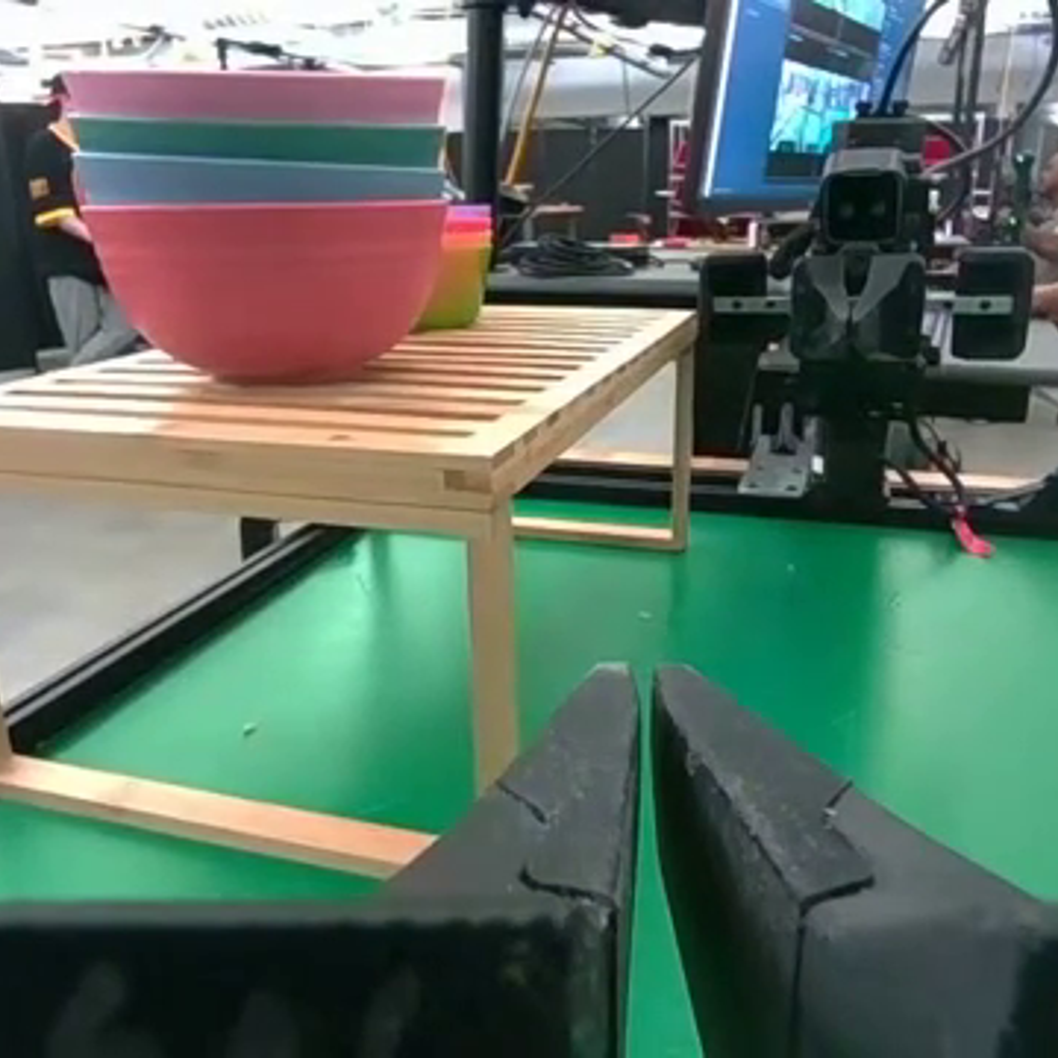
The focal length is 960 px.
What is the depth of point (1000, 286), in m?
0.538
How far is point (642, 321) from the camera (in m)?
0.596
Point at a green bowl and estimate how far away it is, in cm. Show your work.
Position in the image: (336, 145)
Opposite edges: (77, 136), (438, 147)
Span in pixels = √((438 − 77)² + (147 − 136)²) = 361 px
Real span ≈ 13.0 cm
Depth = focal length × real span ÷ span in pixels = 960 × 13.0 ÷ 361 = 34.6 cm
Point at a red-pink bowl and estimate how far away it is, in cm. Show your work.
Position in the image: (271, 292)
Opposite edges: (117, 295), (431, 289)
Span in pixels = √((431 − 117)² + (295 − 289)²) = 314 px
Real span ≈ 12.2 cm
Depth = focal length × real span ÷ span in pixels = 960 × 12.2 ÷ 314 = 37.3 cm
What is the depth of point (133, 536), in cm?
321.6
